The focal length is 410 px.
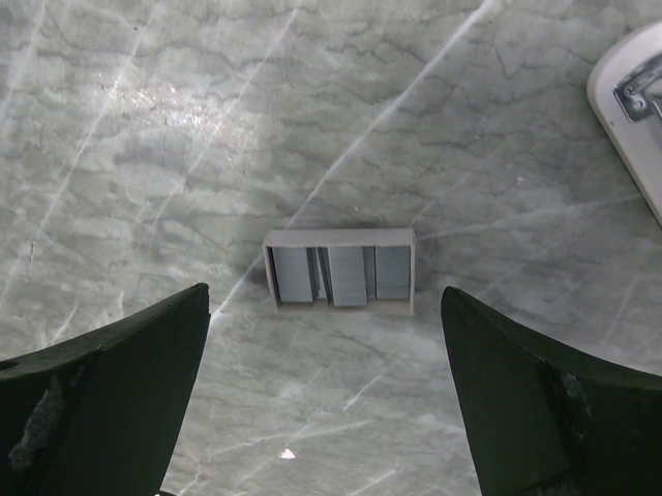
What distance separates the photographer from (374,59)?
0.406ft

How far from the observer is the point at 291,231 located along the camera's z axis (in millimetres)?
153

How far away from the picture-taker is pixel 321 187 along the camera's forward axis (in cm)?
14.5

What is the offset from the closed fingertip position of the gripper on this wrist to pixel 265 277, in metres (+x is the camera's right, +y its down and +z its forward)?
(-0.024, -0.006, 0.017)

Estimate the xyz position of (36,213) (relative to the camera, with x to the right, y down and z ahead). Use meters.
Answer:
(-0.123, -0.013, 0.164)

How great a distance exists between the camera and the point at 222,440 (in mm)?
220

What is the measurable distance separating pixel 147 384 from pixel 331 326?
8.5 cm

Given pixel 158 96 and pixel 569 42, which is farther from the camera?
pixel 158 96

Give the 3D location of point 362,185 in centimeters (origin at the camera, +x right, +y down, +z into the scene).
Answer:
(0.8, -2.1, 14.3)

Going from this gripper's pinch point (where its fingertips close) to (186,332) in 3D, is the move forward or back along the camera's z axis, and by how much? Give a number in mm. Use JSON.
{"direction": "back", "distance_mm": 21}

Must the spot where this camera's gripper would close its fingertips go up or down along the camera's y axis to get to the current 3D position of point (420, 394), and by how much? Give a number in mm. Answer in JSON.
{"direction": "down", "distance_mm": 50}

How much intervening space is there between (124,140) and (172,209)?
2.9cm

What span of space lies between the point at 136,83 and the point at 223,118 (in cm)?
3.1

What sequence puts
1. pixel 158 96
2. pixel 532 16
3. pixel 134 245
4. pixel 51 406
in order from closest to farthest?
pixel 51 406 < pixel 532 16 < pixel 158 96 < pixel 134 245

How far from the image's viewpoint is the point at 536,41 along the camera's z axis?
117 mm

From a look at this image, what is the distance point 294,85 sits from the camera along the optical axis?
0.426 ft

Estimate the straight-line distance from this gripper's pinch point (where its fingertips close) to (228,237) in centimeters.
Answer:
4.5

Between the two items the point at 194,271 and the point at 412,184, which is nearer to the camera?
the point at 412,184

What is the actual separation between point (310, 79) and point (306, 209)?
4.5 cm

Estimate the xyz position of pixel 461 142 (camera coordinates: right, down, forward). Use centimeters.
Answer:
(4.0, -3.4, 13.2)

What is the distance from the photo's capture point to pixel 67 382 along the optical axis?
74 mm

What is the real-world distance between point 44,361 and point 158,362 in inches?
1.28

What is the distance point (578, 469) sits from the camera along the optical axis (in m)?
0.066

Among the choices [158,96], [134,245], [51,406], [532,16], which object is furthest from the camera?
[134,245]

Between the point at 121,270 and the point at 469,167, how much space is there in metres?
0.146

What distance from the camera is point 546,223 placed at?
142mm
